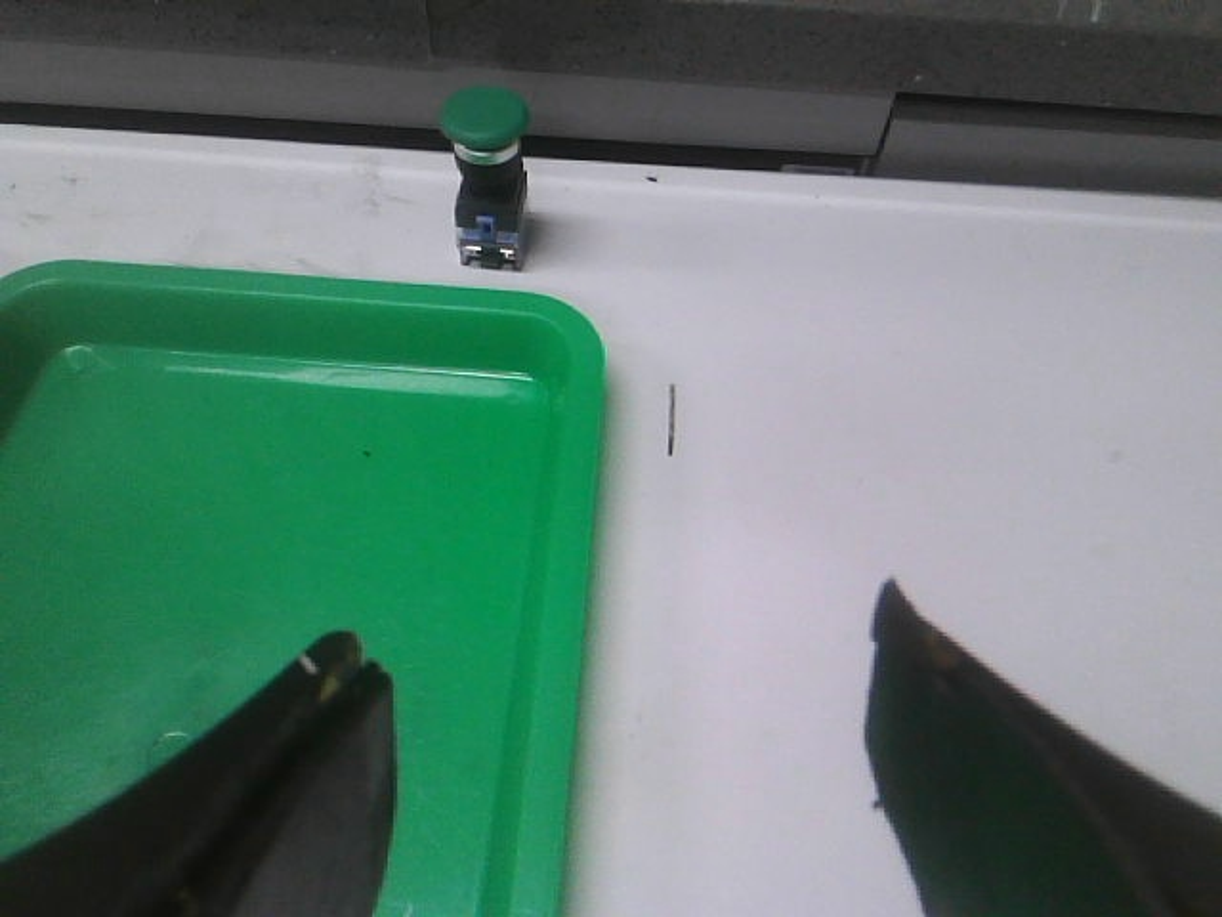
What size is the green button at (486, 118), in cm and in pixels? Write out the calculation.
Physical span ~ 3.6 cm
Opposite edges: (442, 118), (527, 118)
Apparent span = 527 - 442 = 85 px
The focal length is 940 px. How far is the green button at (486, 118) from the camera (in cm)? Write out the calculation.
Distance from the camera = focal length * physical span / apparent span = 940 * 3.6 / 85 = 39.8 cm
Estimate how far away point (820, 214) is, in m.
0.479
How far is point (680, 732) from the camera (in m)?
0.320
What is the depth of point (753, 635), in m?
0.343
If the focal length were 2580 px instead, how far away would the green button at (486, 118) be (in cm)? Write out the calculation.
Distance from the camera = focal length * physical span / apparent span = 2580 * 3.6 / 85 = 109.3 cm
